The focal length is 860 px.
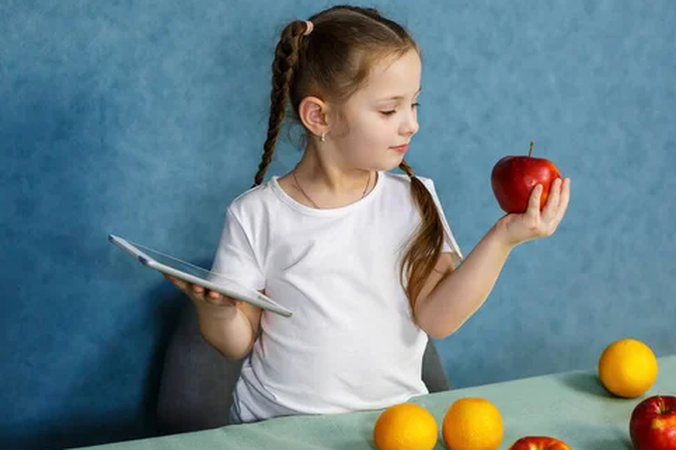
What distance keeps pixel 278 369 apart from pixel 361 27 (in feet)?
1.98

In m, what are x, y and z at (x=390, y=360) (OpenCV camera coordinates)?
(0.09, 0.24, 1.51)

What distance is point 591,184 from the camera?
2.26 meters

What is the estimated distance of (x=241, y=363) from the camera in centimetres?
177

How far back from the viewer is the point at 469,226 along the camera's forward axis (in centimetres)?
214

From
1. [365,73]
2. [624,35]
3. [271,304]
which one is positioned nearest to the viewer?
[271,304]

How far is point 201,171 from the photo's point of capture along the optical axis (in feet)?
6.10

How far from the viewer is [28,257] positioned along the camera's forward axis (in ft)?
5.84

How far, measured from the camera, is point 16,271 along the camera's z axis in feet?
5.83

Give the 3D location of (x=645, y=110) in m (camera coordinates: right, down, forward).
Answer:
(0.83, -0.31, 2.29)

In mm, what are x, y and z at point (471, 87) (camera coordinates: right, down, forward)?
(326, -334, 2080)

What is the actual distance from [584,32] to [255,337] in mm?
1202

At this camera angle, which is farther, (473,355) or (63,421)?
(473,355)

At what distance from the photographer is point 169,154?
183 cm

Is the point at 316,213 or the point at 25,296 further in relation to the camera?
the point at 25,296

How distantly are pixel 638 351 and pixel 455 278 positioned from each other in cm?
31

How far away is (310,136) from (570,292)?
1.10m

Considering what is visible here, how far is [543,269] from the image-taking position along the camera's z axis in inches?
89.4

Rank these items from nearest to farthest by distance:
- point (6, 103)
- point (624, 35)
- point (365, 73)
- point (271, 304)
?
1. point (271, 304)
2. point (365, 73)
3. point (6, 103)
4. point (624, 35)

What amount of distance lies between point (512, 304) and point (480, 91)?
0.57m

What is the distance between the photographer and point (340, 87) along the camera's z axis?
4.68 feet

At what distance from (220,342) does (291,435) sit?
0.34m

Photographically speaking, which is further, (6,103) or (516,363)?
(516,363)
